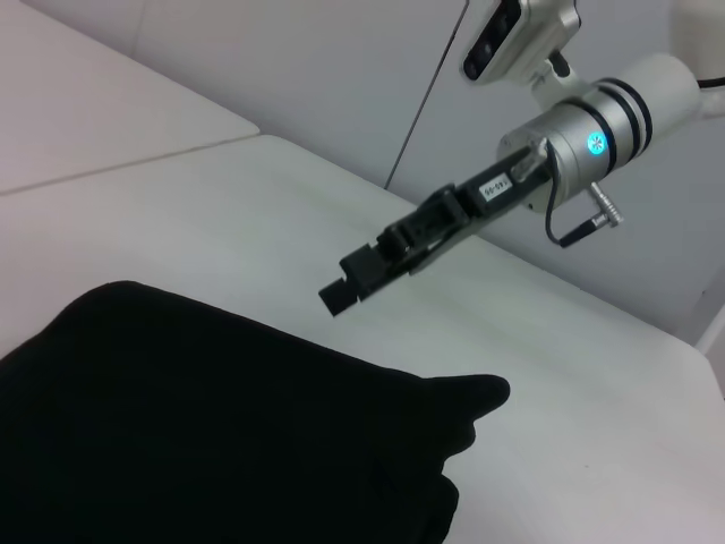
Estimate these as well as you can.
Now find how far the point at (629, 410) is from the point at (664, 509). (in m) around 0.124 metres
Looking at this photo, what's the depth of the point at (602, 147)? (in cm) around 43.5 centimetres
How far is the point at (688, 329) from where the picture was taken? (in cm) around 81.9 centimetres
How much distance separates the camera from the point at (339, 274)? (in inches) around 23.1 inches
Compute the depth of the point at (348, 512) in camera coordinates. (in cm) around 34.1 centimetres
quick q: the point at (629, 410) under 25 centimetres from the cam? no
